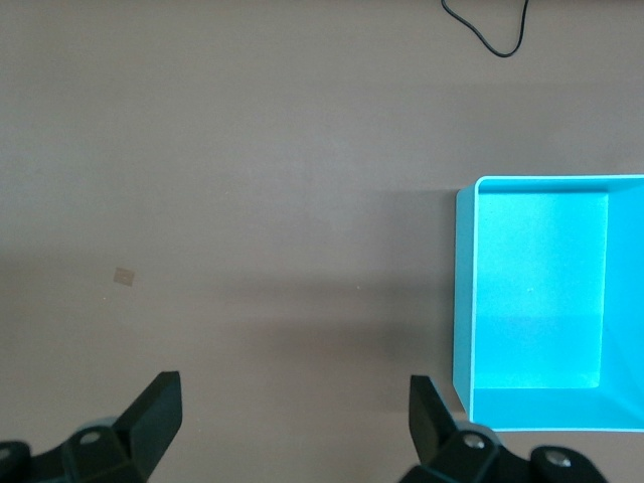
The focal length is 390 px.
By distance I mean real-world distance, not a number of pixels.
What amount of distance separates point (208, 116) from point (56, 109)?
230 millimetres

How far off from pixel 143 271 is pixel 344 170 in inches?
13.37

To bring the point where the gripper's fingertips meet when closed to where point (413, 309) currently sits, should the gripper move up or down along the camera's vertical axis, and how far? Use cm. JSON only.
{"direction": "down", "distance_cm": 4.0}

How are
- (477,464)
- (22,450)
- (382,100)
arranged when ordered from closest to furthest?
(477,464) < (22,450) < (382,100)

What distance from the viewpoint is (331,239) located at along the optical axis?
57.9 centimetres

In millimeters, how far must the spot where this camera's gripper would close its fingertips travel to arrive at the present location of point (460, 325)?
427

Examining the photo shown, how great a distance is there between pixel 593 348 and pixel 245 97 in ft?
2.088

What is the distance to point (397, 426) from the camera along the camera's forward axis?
0.594 metres

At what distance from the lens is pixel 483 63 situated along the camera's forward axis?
1.835 ft

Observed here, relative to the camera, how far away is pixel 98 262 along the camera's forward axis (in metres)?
0.590

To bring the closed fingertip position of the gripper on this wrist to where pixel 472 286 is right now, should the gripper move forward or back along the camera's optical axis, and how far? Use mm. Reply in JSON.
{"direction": "forward", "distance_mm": 302}

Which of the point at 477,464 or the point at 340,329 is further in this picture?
the point at 340,329

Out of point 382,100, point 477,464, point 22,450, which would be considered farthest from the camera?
point 382,100

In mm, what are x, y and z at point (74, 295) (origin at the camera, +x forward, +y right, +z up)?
(594, -384, -80)

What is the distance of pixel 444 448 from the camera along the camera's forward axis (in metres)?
0.104

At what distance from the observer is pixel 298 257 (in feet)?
1.909

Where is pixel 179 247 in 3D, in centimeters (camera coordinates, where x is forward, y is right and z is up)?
(58.5, -21.8, -0.6)

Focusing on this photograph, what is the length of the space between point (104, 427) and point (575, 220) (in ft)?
2.071

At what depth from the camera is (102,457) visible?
0.098 metres

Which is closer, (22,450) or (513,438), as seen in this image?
(22,450)

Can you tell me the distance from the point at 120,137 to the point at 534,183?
0.588 meters

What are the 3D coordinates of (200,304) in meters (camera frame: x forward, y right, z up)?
(0.590, -0.188, -0.093)

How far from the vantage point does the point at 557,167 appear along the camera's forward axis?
0.565 m

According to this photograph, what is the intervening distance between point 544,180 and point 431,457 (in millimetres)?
462

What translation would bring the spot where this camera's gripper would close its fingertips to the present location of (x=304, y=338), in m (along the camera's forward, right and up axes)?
(0.426, -0.020, -0.085)

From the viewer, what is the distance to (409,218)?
575 mm
